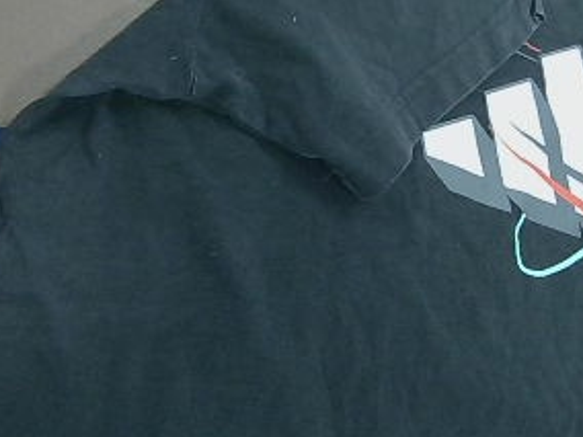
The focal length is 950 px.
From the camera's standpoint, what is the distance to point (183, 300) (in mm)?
397

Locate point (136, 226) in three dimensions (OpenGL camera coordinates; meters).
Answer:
(-0.061, -0.003, -0.392)

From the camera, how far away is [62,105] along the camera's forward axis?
38.2 cm

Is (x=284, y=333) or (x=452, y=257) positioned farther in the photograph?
(x=452, y=257)

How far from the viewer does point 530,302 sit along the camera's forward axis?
0.489 m

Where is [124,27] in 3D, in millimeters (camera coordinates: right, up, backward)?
(-69, 80, -405)

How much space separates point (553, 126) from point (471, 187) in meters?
0.074

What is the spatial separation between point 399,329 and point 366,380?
0.030 m

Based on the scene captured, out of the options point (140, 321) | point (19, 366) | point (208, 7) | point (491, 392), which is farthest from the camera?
point (491, 392)

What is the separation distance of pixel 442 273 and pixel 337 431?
0.094 m

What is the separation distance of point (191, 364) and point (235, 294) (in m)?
0.034

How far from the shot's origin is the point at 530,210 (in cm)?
50.1

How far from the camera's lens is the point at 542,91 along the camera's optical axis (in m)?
0.519

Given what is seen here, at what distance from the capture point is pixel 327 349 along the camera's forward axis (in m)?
0.426

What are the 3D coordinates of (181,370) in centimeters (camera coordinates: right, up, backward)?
(-4.3, -6.0, -39.2)

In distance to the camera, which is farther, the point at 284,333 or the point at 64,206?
the point at 284,333

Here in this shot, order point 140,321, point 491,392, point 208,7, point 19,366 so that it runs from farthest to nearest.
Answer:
point 491,392, point 208,7, point 140,321, point 19,366

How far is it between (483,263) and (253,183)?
0.133 m

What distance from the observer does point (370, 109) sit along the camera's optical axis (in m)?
0.439

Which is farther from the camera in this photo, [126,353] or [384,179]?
[384,179]

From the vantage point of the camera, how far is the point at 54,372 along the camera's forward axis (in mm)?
368

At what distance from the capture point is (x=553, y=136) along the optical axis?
51.8 cm

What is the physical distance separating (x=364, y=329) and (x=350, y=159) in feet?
0.255
